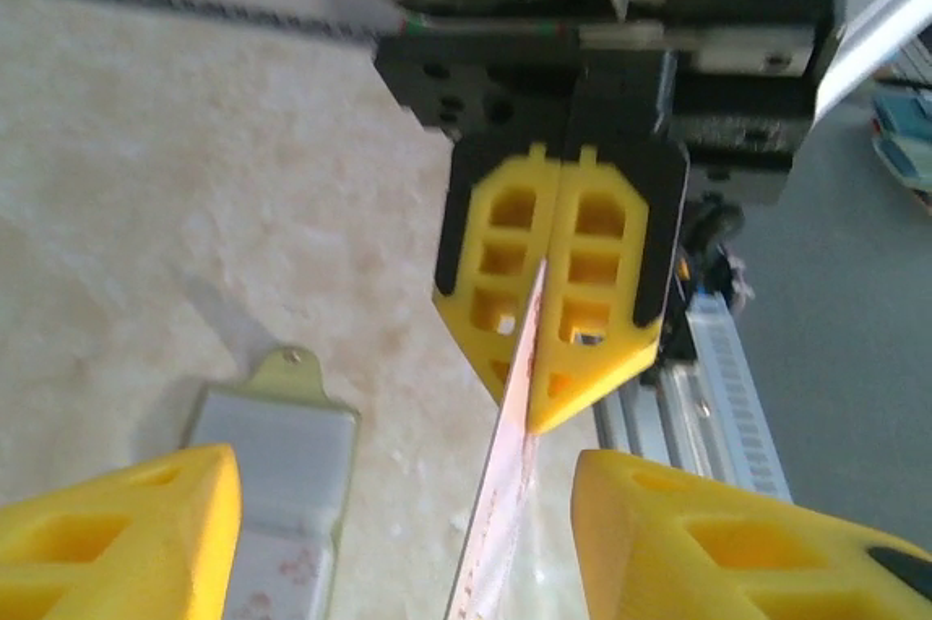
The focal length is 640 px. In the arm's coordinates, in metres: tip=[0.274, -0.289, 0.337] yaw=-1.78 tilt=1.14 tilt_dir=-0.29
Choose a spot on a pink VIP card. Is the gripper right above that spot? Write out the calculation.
Pink VIP card: at (489, 542)
Spot straight below the gripper: below the image
Gap right in the image ≈ 0.023 m
Gap up in the image ≈ 0.002 m
Image right, in the arm's axes = (cos(yaw), sin(yaw)) = (cos(-1.78), sin(-1.78)) = (-0.208, -0.978)
Image up, in the arm's axes = (-sin(yaw), cos(yaw)) = (0.978, -0.208)
Move = gap right · image right + gap up · image up = 0.023 · (-0.208, -0.978) + 0.002 · (0.978, -0.208) = (-0.003, -0.023) m
Goal = tip + move = (0.274, -0.289) + (-0.003, -0.023) = (0.271, -0.312) m
Length of the move = √((-0.003)² + (-0.023)²) = 0.023 m
Lined up (within 0.02 m)? 0.023 ≥ 0.02, so no
